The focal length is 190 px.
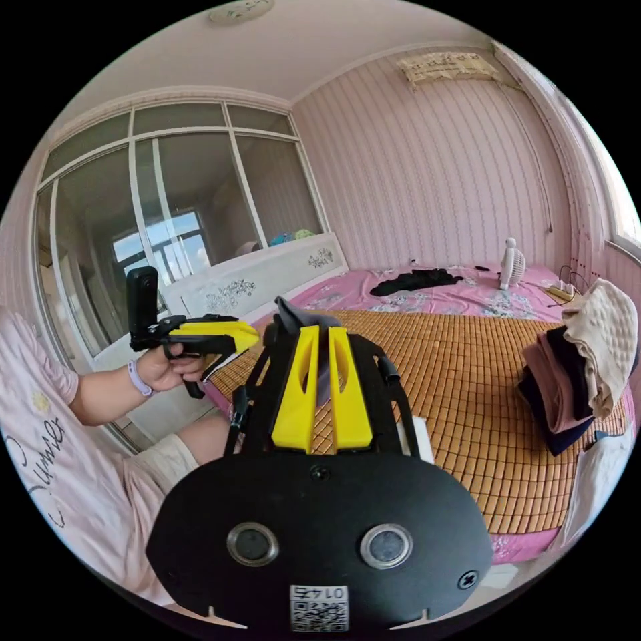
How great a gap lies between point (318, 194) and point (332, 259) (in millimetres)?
887

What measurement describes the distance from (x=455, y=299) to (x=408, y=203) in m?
1.255

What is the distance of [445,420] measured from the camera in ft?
1.308

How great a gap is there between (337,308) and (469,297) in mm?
898

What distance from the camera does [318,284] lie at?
1978mm

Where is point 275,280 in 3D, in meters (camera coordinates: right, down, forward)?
(-0.413, -0.413, 1.631)

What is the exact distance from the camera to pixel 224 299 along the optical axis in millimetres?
1307

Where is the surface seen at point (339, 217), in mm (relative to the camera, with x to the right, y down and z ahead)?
(228, -1346, 2076)

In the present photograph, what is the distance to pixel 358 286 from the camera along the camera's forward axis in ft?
5.484

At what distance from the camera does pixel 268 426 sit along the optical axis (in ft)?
0.200

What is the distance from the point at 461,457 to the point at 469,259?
1909 millimetres

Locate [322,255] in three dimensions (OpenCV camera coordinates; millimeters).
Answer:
(21, -817, 2061)

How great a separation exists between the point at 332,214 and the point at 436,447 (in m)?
2.445

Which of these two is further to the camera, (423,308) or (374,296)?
(374,296)

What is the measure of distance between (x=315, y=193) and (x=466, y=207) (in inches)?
68.21

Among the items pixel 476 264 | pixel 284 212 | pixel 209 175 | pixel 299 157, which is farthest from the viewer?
pixel 284 212

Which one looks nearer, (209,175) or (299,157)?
(209,175)

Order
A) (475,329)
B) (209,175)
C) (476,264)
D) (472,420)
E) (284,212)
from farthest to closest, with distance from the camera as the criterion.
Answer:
(284,212)
(476,264)
(209,175)
(475,329)
(472,420)

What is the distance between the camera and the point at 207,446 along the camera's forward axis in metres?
0.471

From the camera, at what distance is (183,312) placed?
109.2 centimetres

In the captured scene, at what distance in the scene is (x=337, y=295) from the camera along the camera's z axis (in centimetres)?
160.7

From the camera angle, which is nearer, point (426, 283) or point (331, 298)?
point (426, 283)

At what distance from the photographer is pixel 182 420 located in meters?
1.210
